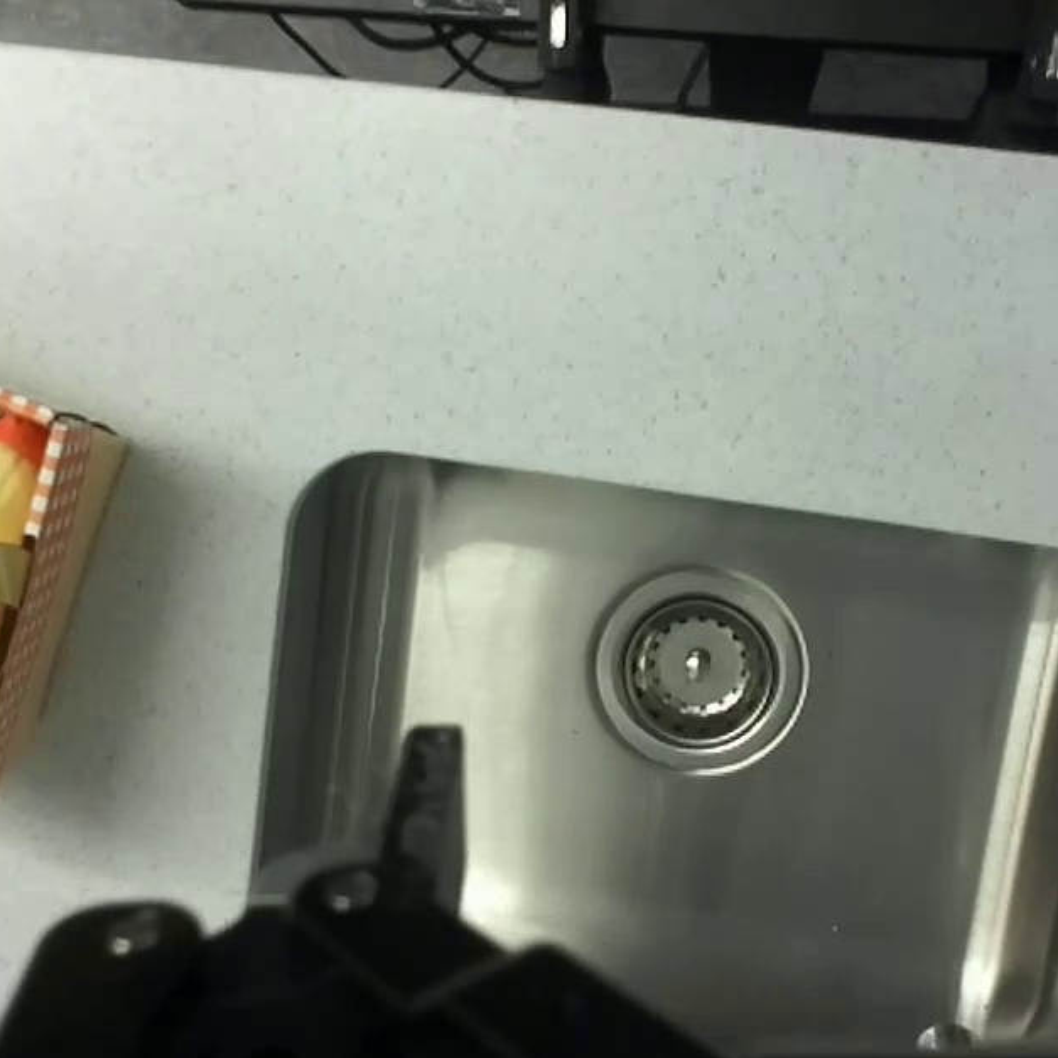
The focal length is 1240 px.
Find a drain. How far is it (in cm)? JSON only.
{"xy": [702, 643], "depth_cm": 70.0}
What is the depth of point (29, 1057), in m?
0.093
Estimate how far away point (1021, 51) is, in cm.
53.1
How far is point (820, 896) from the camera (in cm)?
70.0
